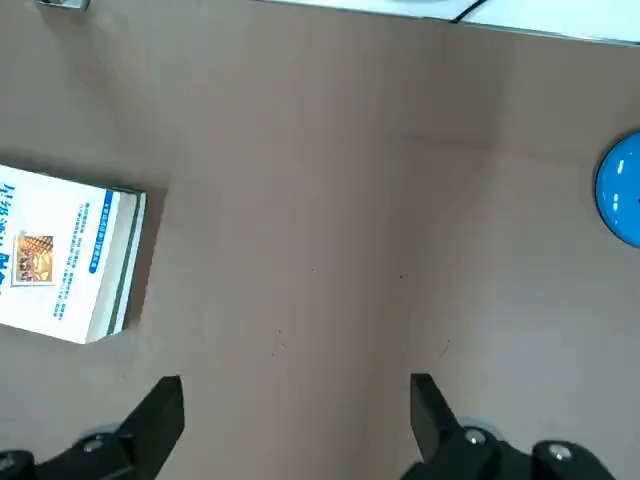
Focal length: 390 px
* **the spot at 66,104 range from camera:** 18.3 inches
* **the spot at 125,196 distance to camera:** 16.7 inches
* **viewer distance to the spot at 484,228:** 17.4 inches
* **measured depth of the spot at 573,385:** 17.2 inches
* **the spot at 376,344 depth (from camera):** 17.6 inches
